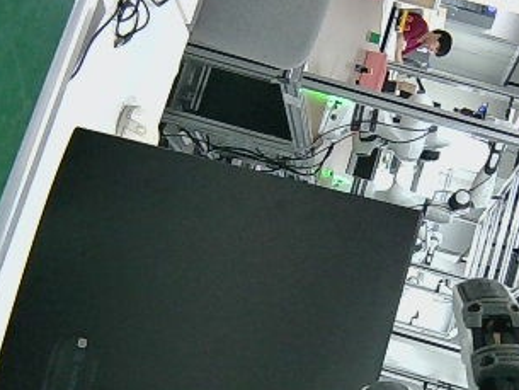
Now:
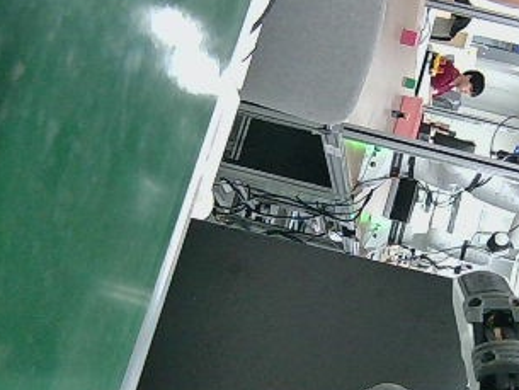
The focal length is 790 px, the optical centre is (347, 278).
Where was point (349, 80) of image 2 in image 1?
[306, 24]
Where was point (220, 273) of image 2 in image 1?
[152, 193]
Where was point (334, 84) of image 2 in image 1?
[290, 27]
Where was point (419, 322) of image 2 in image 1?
[352, 245]
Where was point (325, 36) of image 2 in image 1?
out of view
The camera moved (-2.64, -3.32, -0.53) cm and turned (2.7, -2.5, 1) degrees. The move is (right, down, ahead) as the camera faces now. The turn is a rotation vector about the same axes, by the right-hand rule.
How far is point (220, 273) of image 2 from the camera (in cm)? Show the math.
Same point in image 1: (152, 193)
Lens distortion: small
With the camera's turn undone = (152, 193) rotated by (-2.7, 2.5, -1) degrees = (188, 234)
Parallax in y = 234 - 273 = -39 px
Pixels from centre = 234 - 278 = -44 px
Depth = (focal length × move down - pixels from centre × move ahead) / parallax = (790 × (-3.32) - (-44) × (-0.53)) / (-39) = (-2622.8 - 23.32) / (-39) = -2646.12 / (-39) = 67.8 cm
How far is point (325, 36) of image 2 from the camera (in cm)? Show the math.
Same point in image 1: out of view, so can't triangulate
Estimated depth ≈ 168.0 cm
